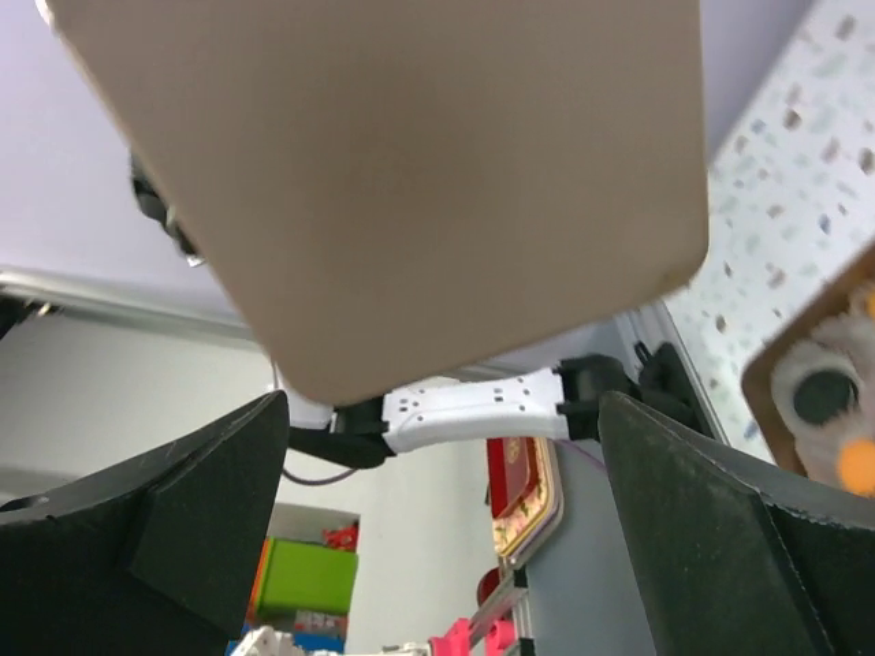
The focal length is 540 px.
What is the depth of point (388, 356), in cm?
22.8
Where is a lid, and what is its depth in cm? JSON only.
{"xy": [420, 187], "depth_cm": 19.0}
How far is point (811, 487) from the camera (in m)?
0.081
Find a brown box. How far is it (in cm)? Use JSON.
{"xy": [830, 301], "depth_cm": 39.5}
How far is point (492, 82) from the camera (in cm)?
17.4
